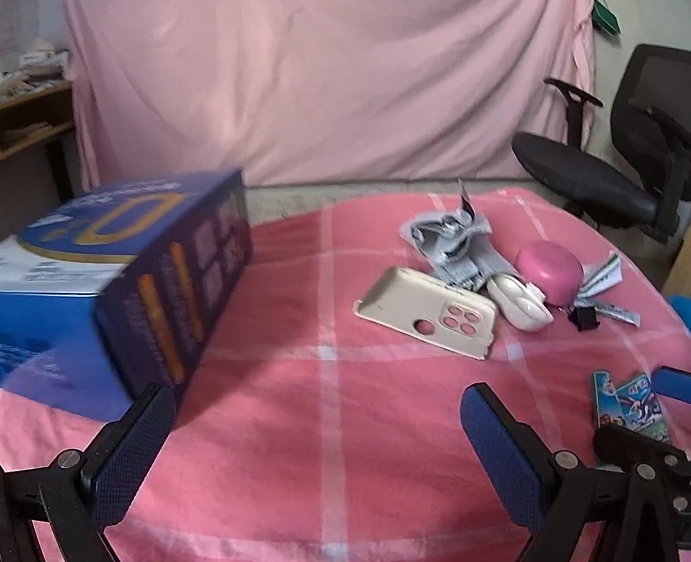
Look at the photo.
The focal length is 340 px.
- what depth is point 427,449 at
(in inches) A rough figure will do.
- That's 5 in.
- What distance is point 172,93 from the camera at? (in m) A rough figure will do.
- It's 0.87 m away.
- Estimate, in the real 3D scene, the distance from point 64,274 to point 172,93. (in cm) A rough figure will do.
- Straight line: 109 cm.
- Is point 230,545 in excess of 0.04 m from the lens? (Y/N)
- Y
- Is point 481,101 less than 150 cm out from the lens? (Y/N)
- Y
